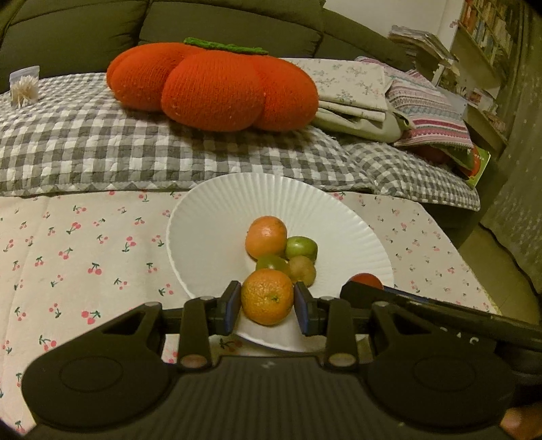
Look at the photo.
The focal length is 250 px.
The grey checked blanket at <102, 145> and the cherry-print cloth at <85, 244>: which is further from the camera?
the grey checked blanket
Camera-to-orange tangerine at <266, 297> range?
14.5 centimeters
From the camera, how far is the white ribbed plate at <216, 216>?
23.8 centimeters
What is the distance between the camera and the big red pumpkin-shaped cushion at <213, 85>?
25.0 centimeters
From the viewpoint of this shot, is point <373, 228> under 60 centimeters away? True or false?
true
